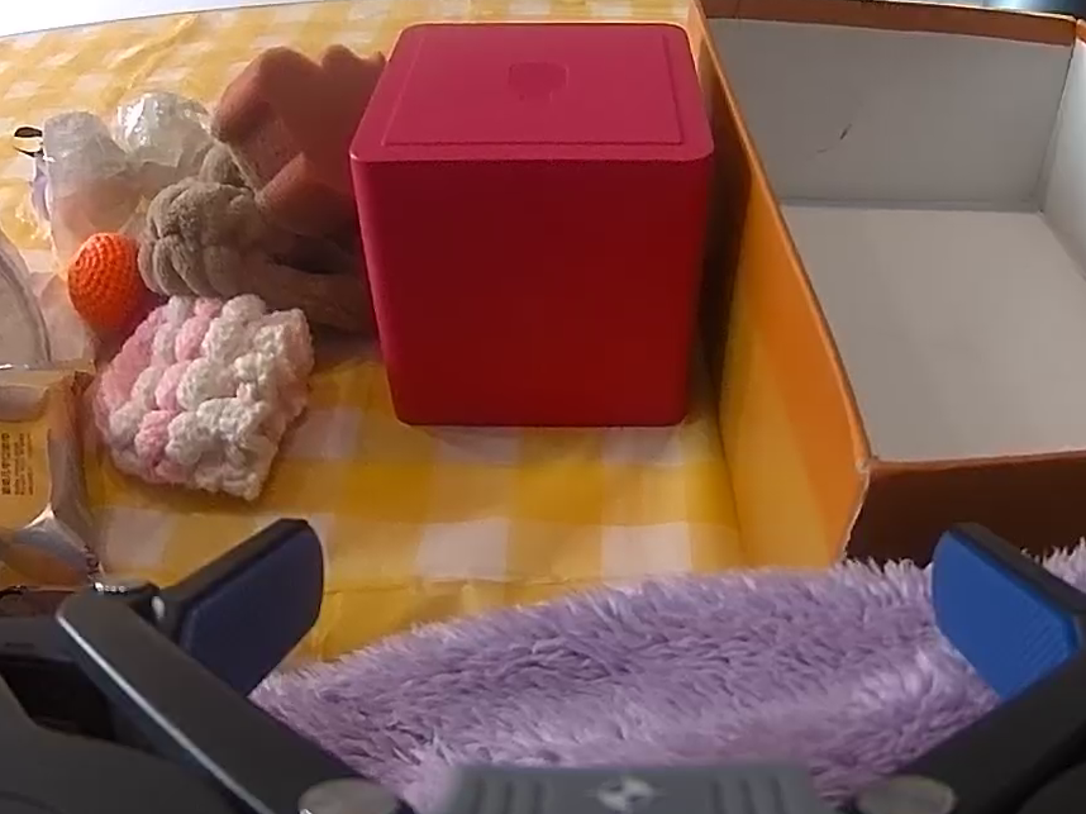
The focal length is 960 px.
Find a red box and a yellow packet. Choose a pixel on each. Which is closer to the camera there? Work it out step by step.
Red box: pixel (529, 169), depth ≈ 29.5 cm
Yellow packet: pixel (1, 512), depth ≈ 26.2 cm
Compare the depths: 26.2 < 29.5
Closer to the camera: yellow packet
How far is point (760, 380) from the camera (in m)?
0.29
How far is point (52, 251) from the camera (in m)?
0.44
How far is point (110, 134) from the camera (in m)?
0.41
